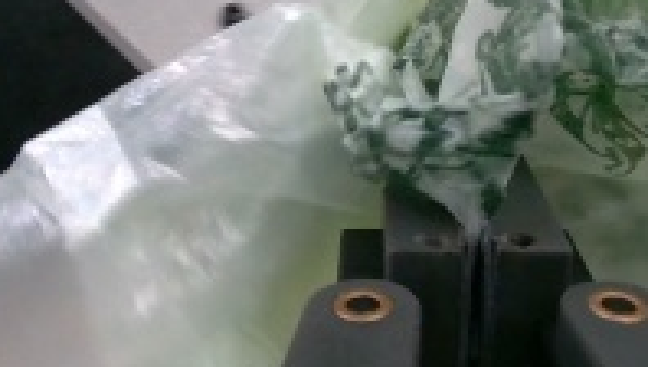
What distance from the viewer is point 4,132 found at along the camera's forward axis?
1.102 metres

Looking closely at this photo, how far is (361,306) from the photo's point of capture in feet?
0.233

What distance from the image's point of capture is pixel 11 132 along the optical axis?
110.5 cm

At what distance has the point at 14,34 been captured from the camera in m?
1.039
